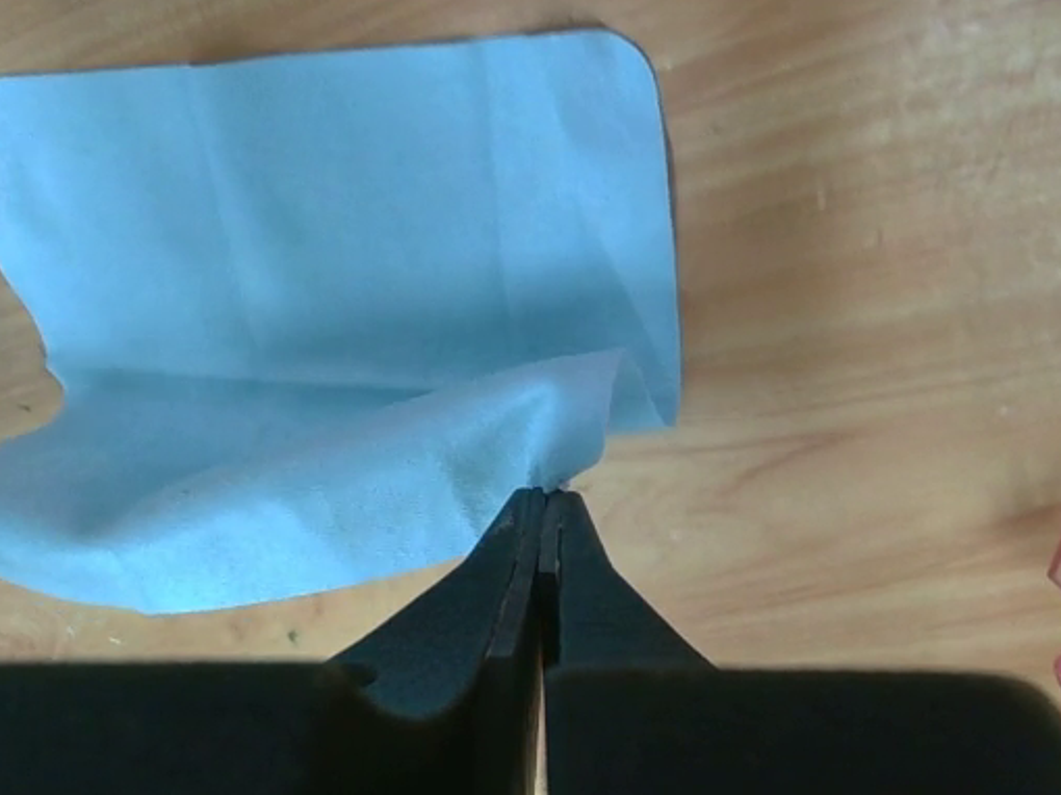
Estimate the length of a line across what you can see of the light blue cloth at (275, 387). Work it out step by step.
True span ≈ 9.2 cm
Endpoints: (249, 60), (292, 594)
Span in the image = √((292 − 249)² + (594 − 60)²) = 536 px
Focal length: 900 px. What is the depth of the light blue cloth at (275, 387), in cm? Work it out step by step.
Depth = focal length × true span ÷ span in the image = 900 × 9.2 ÷ 536 = 15.4 cm
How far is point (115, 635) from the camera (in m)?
0.242
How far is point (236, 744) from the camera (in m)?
0.032
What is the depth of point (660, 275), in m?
0.151
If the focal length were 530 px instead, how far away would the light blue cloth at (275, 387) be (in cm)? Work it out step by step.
Depth = focal length × true span ÷ span in the image = 530 × 9.2 ÷ 536 = 9.1 cm
